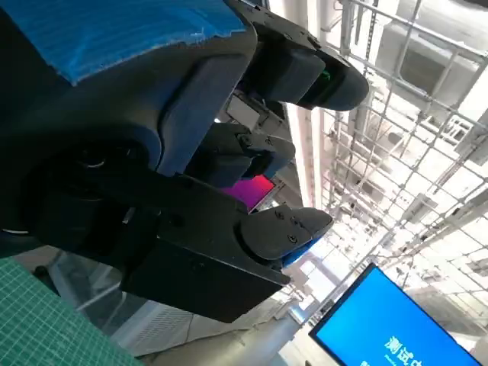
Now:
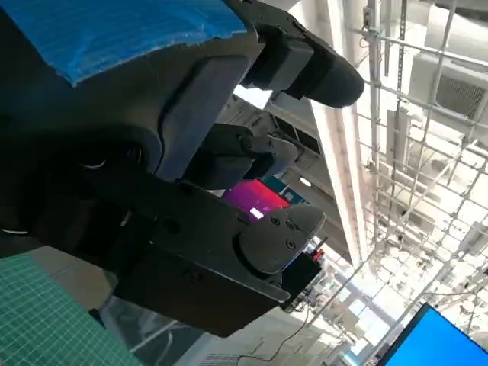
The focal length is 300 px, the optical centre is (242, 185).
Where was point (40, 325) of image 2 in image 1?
out of view
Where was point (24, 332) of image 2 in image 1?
out of view
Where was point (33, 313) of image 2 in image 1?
out of view
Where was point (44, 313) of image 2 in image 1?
out of view
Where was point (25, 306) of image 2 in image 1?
out of view
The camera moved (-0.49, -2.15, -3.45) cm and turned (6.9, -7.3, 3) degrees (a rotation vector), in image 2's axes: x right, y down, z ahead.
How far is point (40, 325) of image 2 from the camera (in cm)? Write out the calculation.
Match in image 1: out of view, so can't triangulate
Depth by eye ≈ 33.6 cm
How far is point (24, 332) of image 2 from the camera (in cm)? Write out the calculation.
Match in image 1: out of view, so can't triangulate
Depth by eye ≈ 31.1 cm
